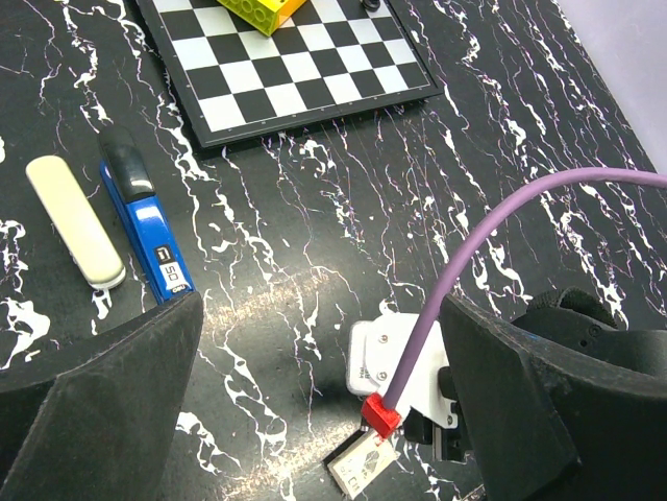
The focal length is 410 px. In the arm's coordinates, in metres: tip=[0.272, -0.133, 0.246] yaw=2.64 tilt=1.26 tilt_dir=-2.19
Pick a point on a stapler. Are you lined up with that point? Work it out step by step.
Stapler: pixel (146, 235)
Spot straight below the gripper: (229, 363)
Offset right in the picture ≈ -0.079 m
Offset up in the picture ≈ 0.089 m
Picture right, in the arm's axes = (cos(yaw), sin(yaw)) = (cos(2.64), sin(2.64)) = (-0.877, 0.481)
Picture up, in the arm's axes = (-sin(yaw), cos(yaw)) = (-0.481, -0.877)
Move = offset right × picture right + offset up × picture up = -0.079 × (-0.877, 0.481) + 0.089 × (-0.481, -0.877) = (0.026, -0.116) m
Target = tip + move = (0.272, -0.133) + (0.026, -0.116) = (0.298, -0.249) m
Distance to move = √(0.026² + (-0.116)²) = 0.119 m
Lined up (within 0.02 m)? 0.119 ≥ 0.02, so no
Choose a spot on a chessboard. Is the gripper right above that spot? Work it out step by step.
Chessboard: pixel (313, 73)
Spot straight below the gripper: (229, 363)
Offset right in the picture ≈ 0.059 m
Offset up in the picture ≈ 0.310 m
Picture right, in the arm's axes = (cos(yaw), sin(yaw)) = (cos(2.64), sin(2.64)) = (-0.877, 0.481)
Picture up, in the arm's axes = (-sin(yaw), cos(yaw)) = (-0.481, -0.877)
Move = offset right × picture right + offset up × picture up = 0.059 × (-0.877, 0.481) + 0.310 × (-0.481, -0.877) = (-0.201, -0.243) m
Target = tip + move = (0.272, -0.133) + (-0.201, -0.243) = (0.071, -0.376) m
Distance to move = √((-0.201)² + (-0.243)²) = 0.315 m
Lined up (within 0.02 m)? 0.315 ≥ 0.02, so no
